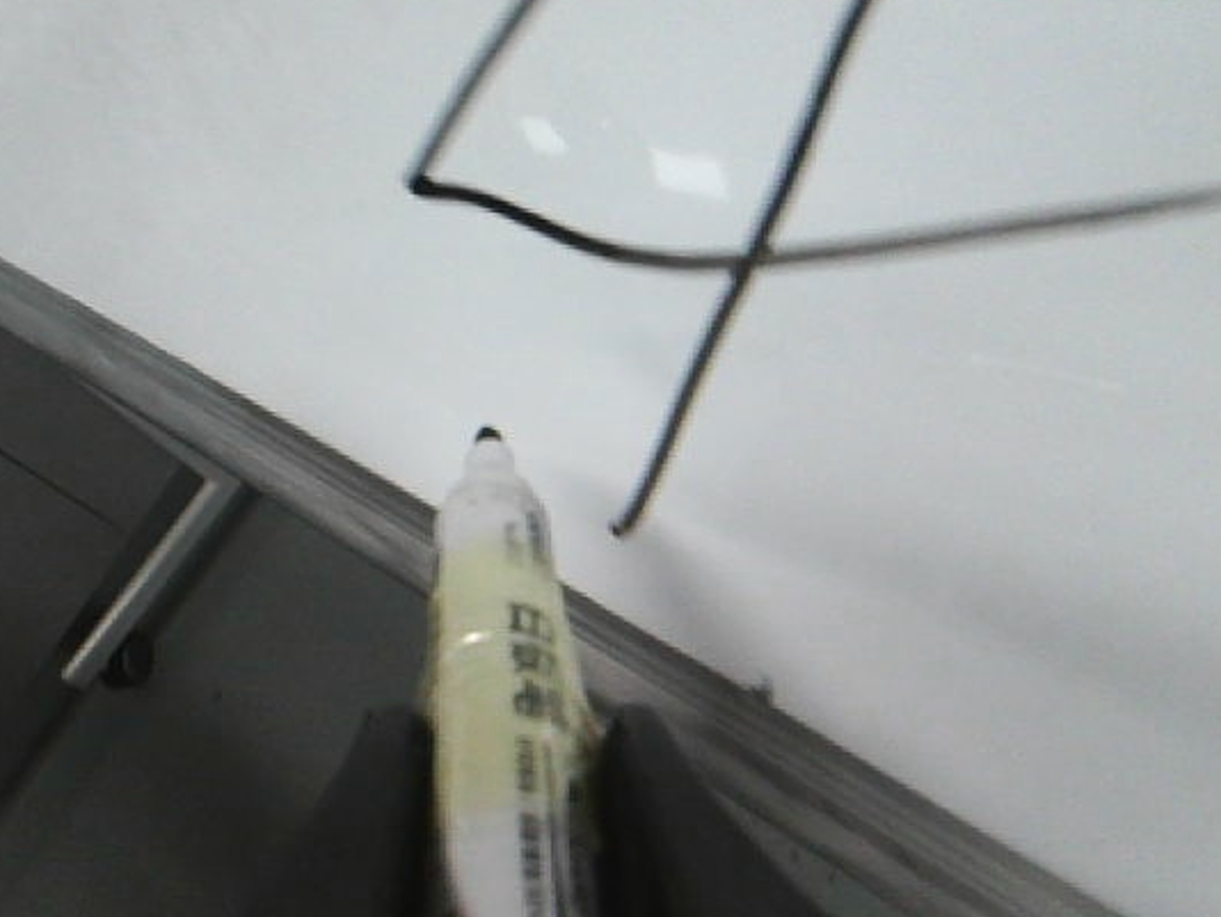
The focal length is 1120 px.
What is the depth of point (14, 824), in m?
1.335
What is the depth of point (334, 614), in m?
1.296
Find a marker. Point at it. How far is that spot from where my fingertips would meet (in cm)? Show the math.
Where the fingertips would meet: at (530, 795), depth ≈ 11.7 cm
Marker: at (511, 719), depth ≈ 10.7 cm
Forward = object depth - fingertip depth = 10.7 - 11.7 = -1.0 cm
Right of the fingertips ≈ -0.2 cm
Down from the fingertips ≈ -1.0 cm
Straight-line distance = √(forward² + right² + down²) = √((-1.0)² + (-0.2)² + (-1.0)²) = 1.4 cm
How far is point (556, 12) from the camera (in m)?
0.188
